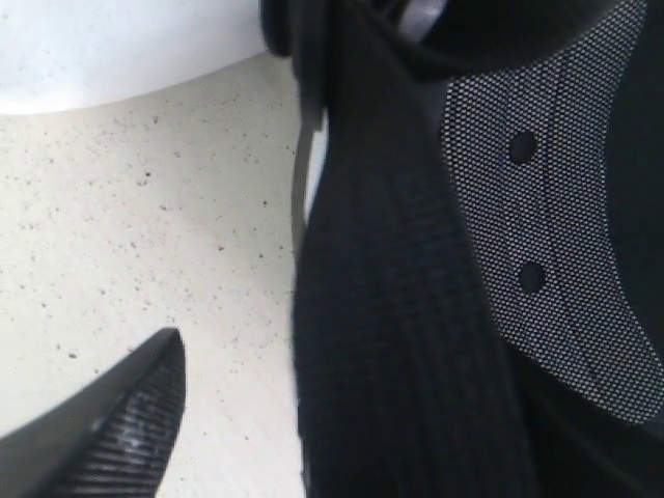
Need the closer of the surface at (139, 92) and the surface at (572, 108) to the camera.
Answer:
the surface at (139, 92)
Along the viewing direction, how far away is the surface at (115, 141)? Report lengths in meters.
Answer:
~0.182m
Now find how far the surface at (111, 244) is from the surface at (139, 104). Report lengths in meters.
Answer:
~0.051m
